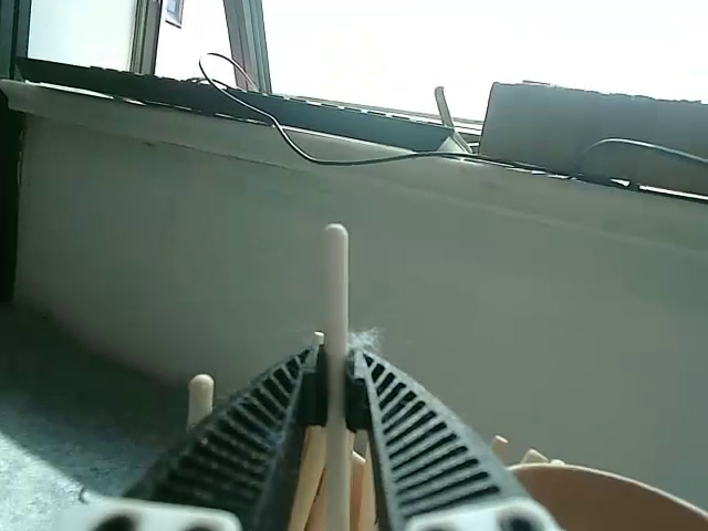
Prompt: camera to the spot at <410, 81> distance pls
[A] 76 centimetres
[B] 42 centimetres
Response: A

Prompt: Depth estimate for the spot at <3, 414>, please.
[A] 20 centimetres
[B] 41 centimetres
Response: B

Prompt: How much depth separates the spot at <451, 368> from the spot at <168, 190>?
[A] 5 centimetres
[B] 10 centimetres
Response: B

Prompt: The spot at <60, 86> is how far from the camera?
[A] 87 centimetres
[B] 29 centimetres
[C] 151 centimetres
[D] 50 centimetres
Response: D

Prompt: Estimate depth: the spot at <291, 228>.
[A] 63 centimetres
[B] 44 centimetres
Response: B

